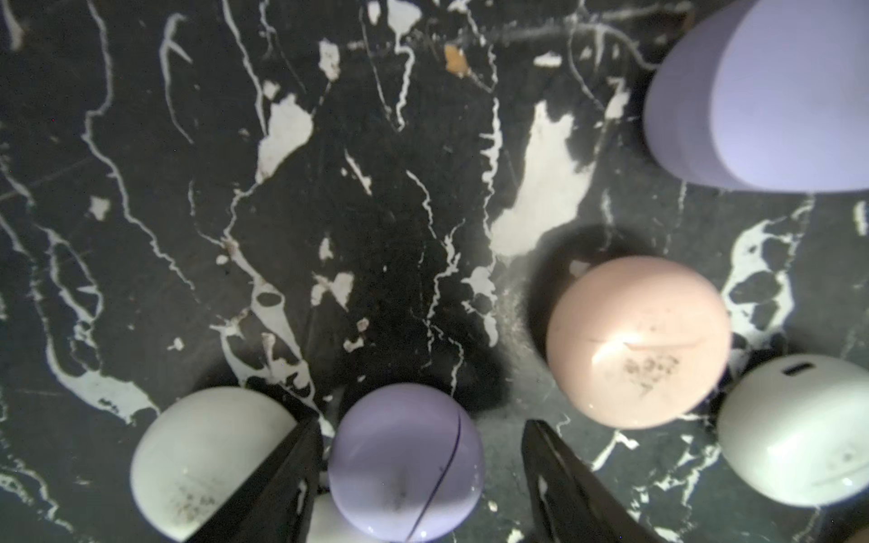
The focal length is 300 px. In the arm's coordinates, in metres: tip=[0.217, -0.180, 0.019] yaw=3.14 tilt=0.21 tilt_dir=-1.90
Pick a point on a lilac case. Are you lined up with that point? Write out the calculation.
Lilac case: at (407, 463)
Where the gripper would land: (425, 437)
Gap right in the image: about -0.006 m
Gap up in the image: about -0.001 m
Image right, in the arm's axes = (cos(yaw), sin(yaw)) = (cos(3.14), sin(3.14)) = (-1.000, 0.002)
Image up, in the arm's axes = (-sin(yaw), cos(yaw)) = (-0.002, -1.000)
Move = gap right * image right + gap up * image up = -0.006 * (-1.000, 0.002) + (-0.001) * (-0.002, -1.000) = (0.006, 0.001) m
Goal = tip + move = (0.217, -0.180) + (0.006, 0.001) = (0.223, -0.179) m
Distance to move = sqrt(0.006^2 + 0.001^2) = 0.006 m
Lined up (within 0.02 m)? 0.006 < 0.02, so yes
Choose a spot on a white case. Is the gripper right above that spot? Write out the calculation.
White case: at (207, 455)
Where the gripper would land: (425, 437)
Gap right in the image: about -0.062 m
Gap up in the image: about 0.003 m
Image right, in the arm's axes = (cos(yaw), sin(yaw)) = (cos(3.14), sin(3.14)) = (-1.000, 0.002)
Image up, in the arm's axes = (-sin(yaw), cos(yaw)) = (-0.002, -1.000)
Move = gap right * image right + gap up * image up = -0.062 * (-1.000, 0.002) + 0.003 * (-0.002, -1.000) = (0.062, -0.003) m
Goal = tip + move = (0.217, -0.180) + (0.062, -0.003) = (0.279, -0.183) m
Distance to move = sqrt(0.062^2 + (-0.003)^2) = 0.062 m
Lined up (within 0.02 m)? 0.062 >= 0.02, so no
